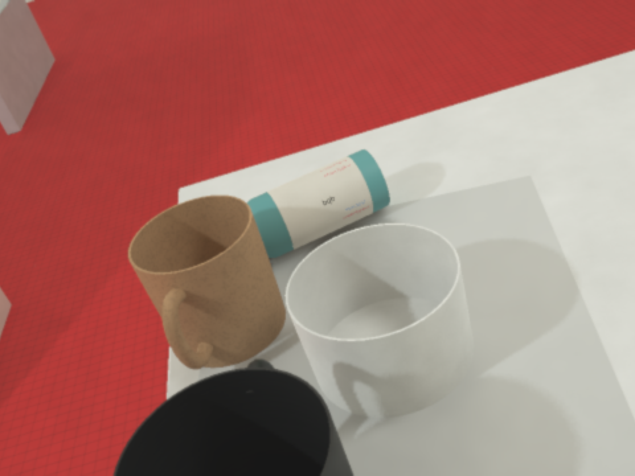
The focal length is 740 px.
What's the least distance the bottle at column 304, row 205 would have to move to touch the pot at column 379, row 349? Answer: 8.2 cm.
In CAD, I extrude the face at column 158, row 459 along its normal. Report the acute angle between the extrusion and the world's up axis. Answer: 90°.
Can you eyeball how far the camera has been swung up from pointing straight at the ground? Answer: 56°.
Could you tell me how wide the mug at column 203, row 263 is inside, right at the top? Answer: 8.0 cm.
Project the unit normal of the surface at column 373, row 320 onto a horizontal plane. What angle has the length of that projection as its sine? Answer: 0°.
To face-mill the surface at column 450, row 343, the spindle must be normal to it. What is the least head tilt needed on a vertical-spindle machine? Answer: 89°.
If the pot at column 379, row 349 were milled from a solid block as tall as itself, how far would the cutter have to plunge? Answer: 6.0 cm.
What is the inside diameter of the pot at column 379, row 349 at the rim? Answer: 10.0 cm.
